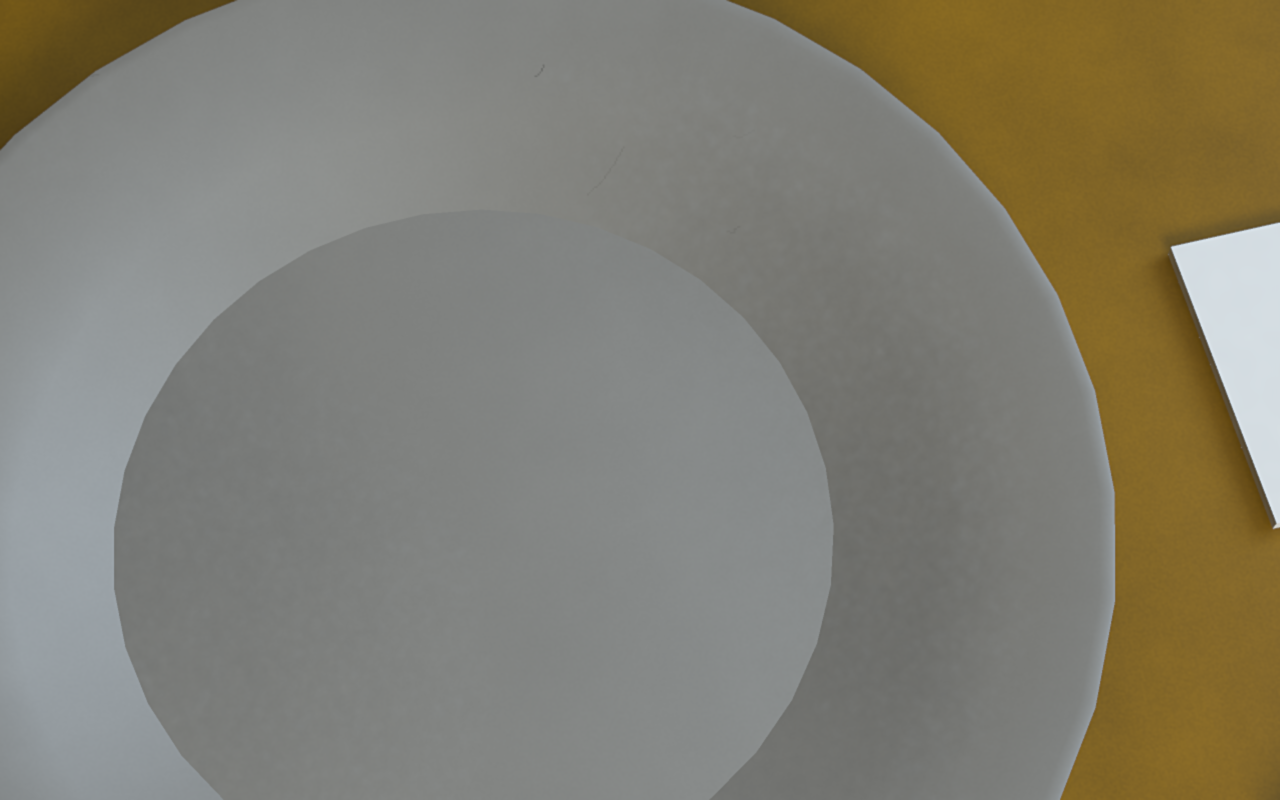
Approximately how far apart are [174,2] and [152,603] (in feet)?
0.47

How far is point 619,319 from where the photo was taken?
47.5cm

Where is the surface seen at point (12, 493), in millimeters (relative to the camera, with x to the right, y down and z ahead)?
(-126, 19, 452)

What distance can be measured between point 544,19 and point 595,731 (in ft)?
0.51

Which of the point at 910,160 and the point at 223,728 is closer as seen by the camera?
the point at 223,728

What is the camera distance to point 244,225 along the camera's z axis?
0.48 m

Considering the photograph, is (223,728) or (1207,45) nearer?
(223,728)

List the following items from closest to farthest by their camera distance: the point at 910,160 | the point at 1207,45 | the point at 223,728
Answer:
the point at 223,728 < the point at 910,160 < the point at 1207,45

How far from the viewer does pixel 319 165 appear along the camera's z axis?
0.48 m

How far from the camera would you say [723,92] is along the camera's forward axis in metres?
0.48

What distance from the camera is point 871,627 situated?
17.54 inches

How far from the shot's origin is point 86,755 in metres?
0.43

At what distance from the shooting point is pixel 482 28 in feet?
1.60

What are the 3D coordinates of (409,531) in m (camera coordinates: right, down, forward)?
(-0.047, 0.027, 0.456)

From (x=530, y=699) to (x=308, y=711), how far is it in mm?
44

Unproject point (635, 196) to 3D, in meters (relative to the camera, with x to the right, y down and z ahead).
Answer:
(-0.001, -0.044, 0.484)

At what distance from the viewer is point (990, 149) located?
49.7 centimetres

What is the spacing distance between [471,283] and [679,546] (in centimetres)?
7.4

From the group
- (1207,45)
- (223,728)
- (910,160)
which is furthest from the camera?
(1207,45)

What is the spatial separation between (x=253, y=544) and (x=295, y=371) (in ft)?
0.13

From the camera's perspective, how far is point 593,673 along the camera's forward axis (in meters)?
0.45

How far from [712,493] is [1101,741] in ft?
0.30
